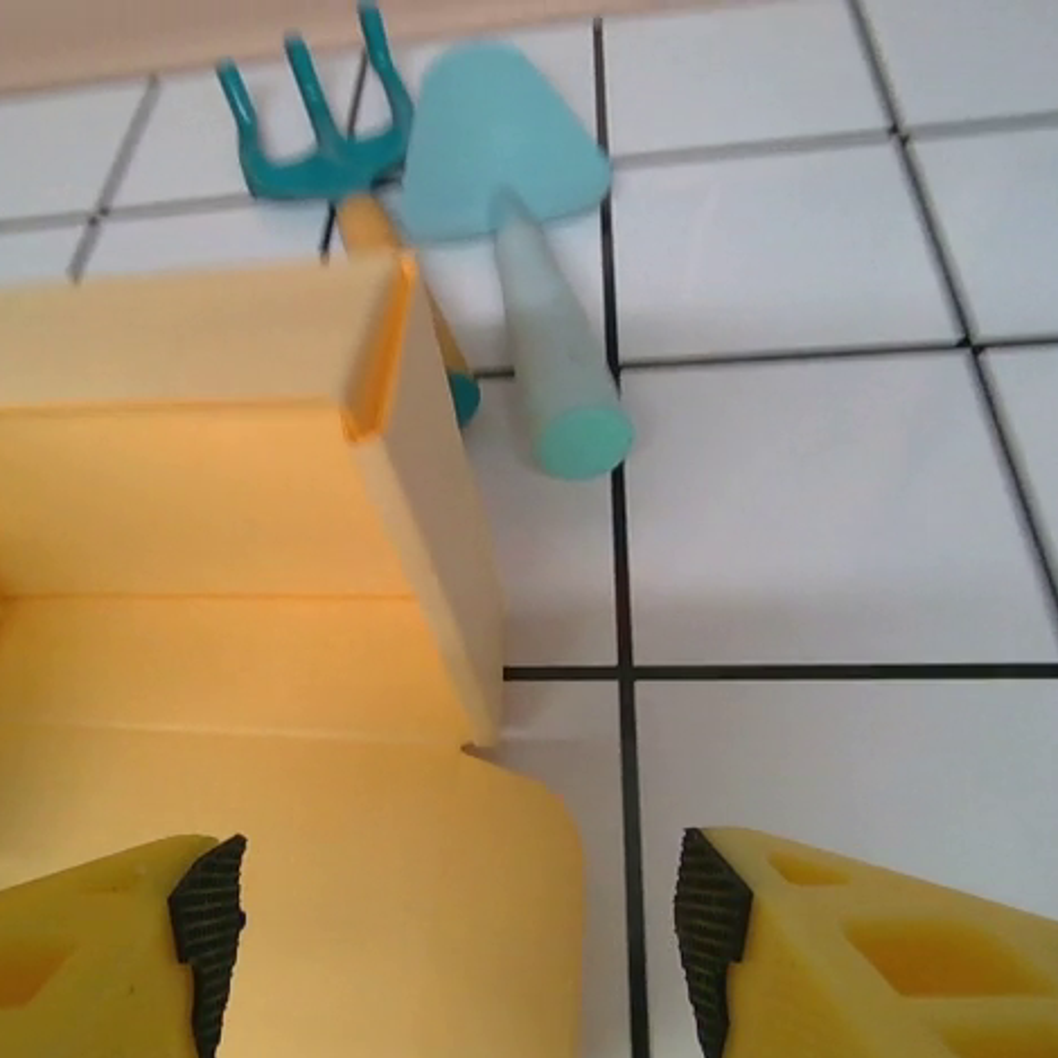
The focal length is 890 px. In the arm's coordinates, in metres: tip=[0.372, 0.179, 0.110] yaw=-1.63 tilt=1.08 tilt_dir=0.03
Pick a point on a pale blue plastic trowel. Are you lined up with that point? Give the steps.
Pale blue plastic trowel: pixel (495, 129)
Spot straight below the gripper: (542, 1017)
Error right in the image ≈ 0.008 m, ignoring height (the point only appears left of the landing spot because of the viewpoint)
Error up in the image ≈ 0.278 m
Image right, in the arm's axes = (cos(yaw), sin(yaw)) = (cos(-1.63), sin(-1.63)) = (-0.059, -0.998)
Image up, in the arm's axes = (-sin(yaw), cos(yaw)) = (0.998, -0.059)
Move = error right · image right + error up · image up = 0.008 · (-0.059, -0.998) + 0.278 · (0.998, -0.059) = (0.277, -0.024) m
Target = tip + move = (0.372, 0.179) + (0.277, -0.024) = (0.649, 0.155) m
Length of the move = √(0.277² + (-0.024)²) = 0.278 m
Lined up (within 0.02 m)? 0.278 ≥ 0.02, so no
